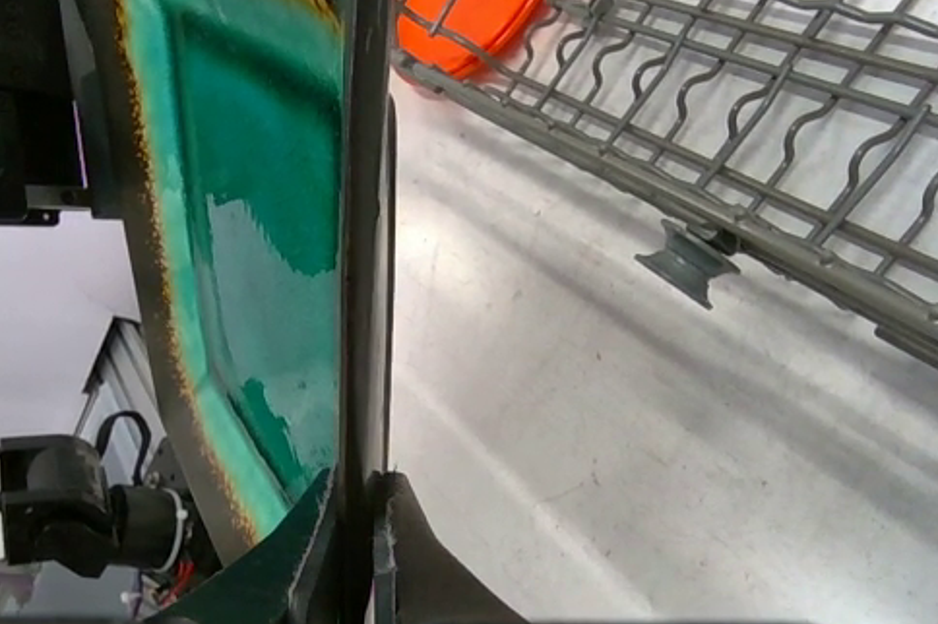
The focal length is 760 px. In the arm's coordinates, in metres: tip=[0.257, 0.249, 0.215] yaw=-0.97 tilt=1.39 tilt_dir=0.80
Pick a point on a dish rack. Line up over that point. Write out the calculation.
Dish rack: at (797, 92)
Where the gripper would land: (782, 602)
Error right in the picture: about 0.052 m
Error up in the picture: about 0.194 m
Picture right, in the arm's axes = (cos(yaw), sin(yaw)) = (cos(-0.97), sin(-0.97)) = (0.565, -0.825)
Picture up, in the arm's axes = (-sin(yaw), cos(yaw)) = (0.825, 0.565)
Move = error right * picture right + error up * picture up = 0.052 * (0.565, -0.825) + 0.194 * (0.825, 0.565) = (0.189, 0.067) m
Goal = tip + move = (0.257, 0.249) + (0.189, 0.067) = (0.446, 0.316) m
Distance to move = sqrt(0.189^2 + 0.067^2) = 0.201 m
Lined up before moving (within 0.02 m)? 0.201 >= 0.02, so no
